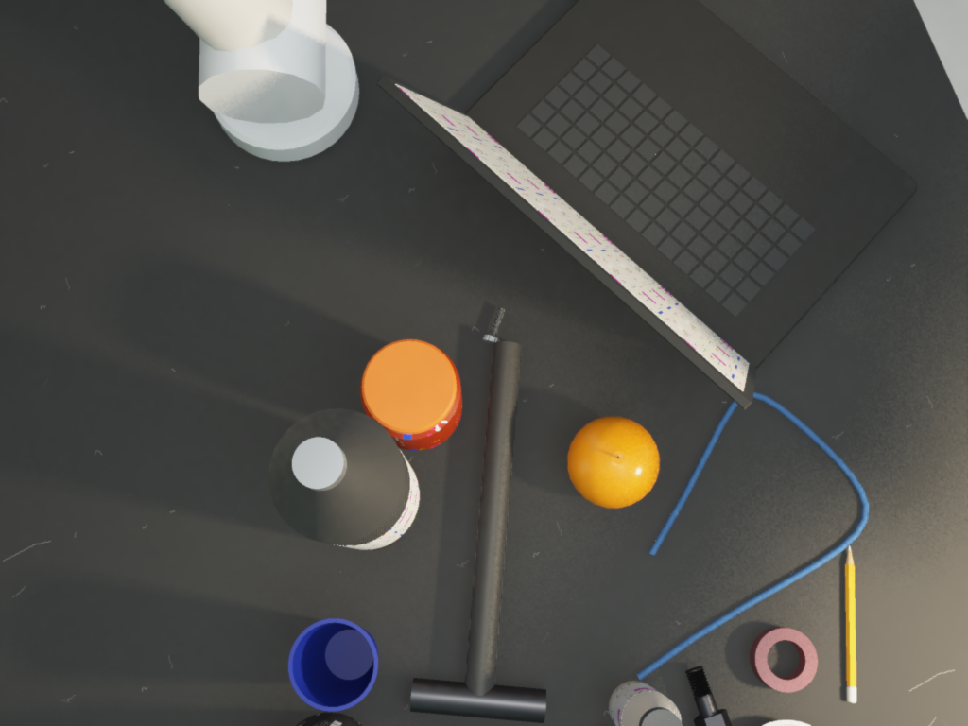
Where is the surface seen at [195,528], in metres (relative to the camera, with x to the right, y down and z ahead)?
(-0.249, 0.143, 0.924)

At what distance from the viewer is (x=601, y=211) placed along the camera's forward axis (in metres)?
0.968

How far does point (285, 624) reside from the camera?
0.909 metres

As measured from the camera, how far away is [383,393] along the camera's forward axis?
2.756ft

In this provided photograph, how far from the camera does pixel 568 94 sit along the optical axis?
99.0 cm

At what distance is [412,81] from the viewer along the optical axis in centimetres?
100.5

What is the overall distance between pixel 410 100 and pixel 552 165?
23.2 centimetres

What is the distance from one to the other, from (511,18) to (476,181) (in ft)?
0.547

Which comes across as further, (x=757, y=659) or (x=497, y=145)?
(x=497, y=145)

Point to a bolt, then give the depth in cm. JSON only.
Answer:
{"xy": [705, 700], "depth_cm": 87.9}

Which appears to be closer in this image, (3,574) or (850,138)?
(3,574)

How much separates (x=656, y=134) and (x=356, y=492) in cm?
49.2

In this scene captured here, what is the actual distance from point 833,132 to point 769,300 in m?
0.172

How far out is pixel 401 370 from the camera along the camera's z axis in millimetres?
844

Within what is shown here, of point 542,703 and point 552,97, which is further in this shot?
point 552,97

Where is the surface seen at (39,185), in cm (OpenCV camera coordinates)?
(-40.7, -16.2, 98.4)

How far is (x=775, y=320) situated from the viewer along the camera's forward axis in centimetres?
95.0

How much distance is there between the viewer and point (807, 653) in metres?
0.888
